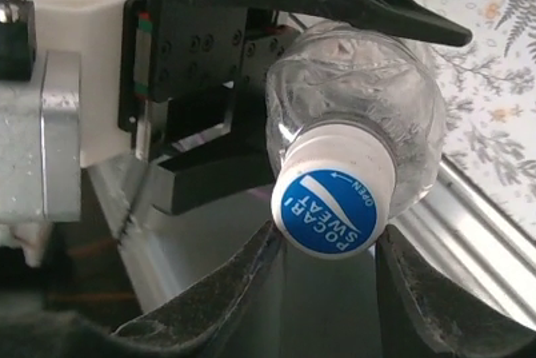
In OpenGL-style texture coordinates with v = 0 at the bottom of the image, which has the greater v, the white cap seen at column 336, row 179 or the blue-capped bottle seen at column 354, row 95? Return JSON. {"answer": "the blue-capped bottle"}
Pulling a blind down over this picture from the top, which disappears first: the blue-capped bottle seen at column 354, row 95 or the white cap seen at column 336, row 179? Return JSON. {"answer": "the blue-capped bottle"}
